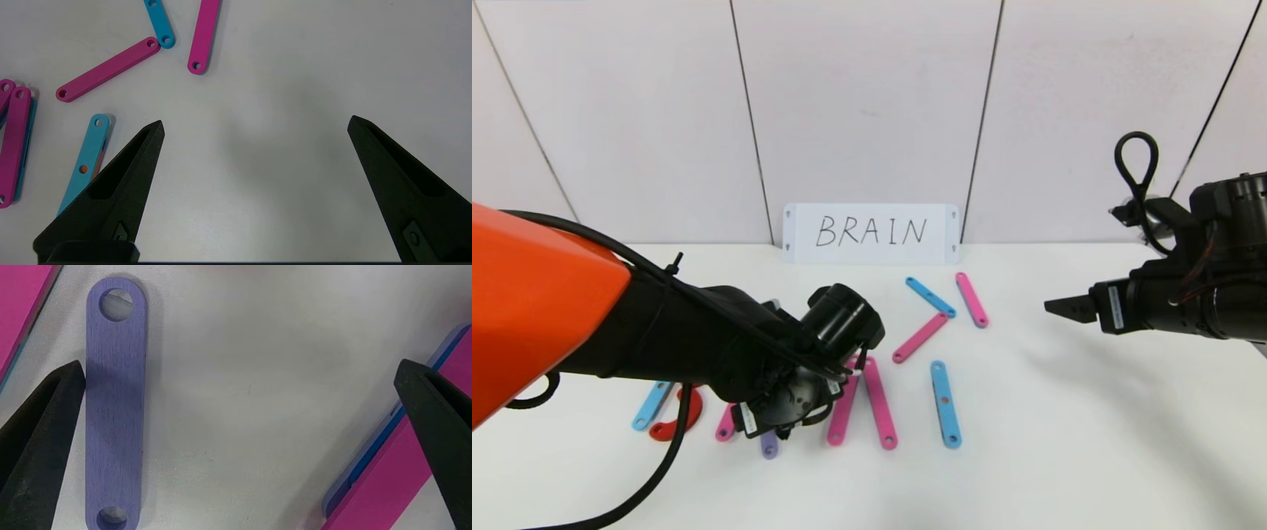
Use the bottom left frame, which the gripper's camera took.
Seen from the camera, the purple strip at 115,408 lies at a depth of 0.125 m.
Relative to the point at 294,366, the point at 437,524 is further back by 0.022 m.
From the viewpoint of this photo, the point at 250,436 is 0.142 m away.
